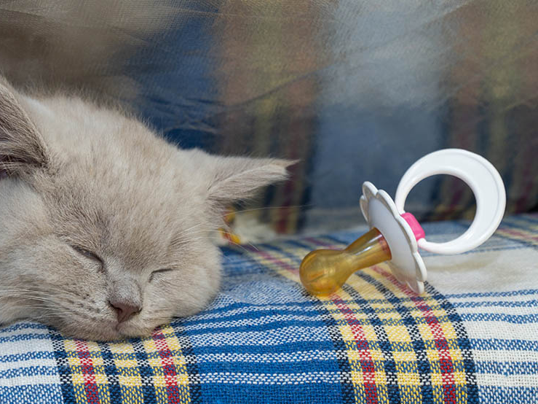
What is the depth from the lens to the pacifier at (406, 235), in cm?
44.7
